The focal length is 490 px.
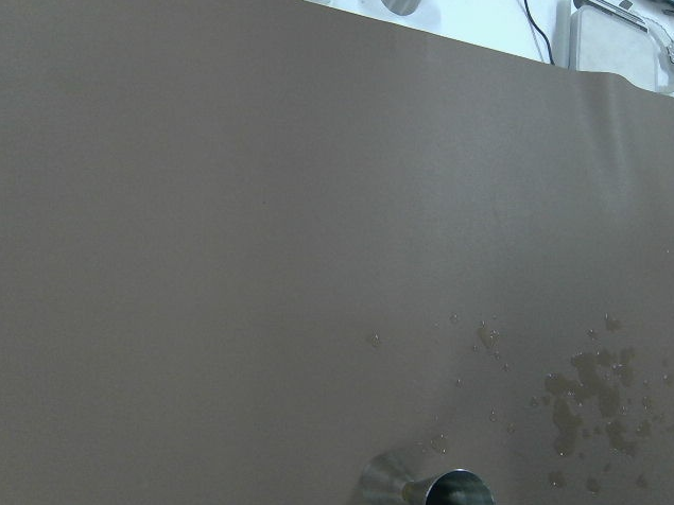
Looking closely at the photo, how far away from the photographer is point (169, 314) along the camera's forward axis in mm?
376

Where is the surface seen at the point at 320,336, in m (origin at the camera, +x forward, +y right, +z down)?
(0.404, -0.014, 0.069)

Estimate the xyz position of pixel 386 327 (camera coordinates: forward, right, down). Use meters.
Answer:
(0.423, 0.043, 0.064)

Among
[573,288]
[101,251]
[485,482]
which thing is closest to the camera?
[101,251]

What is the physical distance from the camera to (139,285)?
1.232 feet

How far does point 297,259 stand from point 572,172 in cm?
32.3

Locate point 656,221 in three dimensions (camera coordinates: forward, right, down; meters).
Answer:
(0.548, 0.356, -0.035)

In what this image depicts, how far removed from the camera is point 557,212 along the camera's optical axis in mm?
511

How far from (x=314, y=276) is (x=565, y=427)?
0.27 meters

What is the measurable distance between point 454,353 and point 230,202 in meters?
0.23

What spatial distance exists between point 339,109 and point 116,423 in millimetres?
326

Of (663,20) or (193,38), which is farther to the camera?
(663,20)

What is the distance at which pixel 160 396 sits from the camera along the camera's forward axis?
1.175 feet

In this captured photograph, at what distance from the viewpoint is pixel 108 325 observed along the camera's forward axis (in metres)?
0.36

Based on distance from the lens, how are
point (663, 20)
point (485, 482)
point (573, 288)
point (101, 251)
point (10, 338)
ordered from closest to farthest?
point (10, 338) → point (101, 251) → point (485, 482) → point (573, 288) → point (663, 20)

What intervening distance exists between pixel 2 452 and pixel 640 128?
2.266 feet

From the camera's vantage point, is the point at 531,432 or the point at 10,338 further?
the point at 531,432

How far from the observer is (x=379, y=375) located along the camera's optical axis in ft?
1.34

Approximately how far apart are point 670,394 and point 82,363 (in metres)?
0.54

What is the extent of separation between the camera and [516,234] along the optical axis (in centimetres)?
48.8

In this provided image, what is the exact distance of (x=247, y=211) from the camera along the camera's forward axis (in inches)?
16.42

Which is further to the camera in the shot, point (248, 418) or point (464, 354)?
point (464, 354)

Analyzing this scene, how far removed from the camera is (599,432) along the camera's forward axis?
45.3 cm
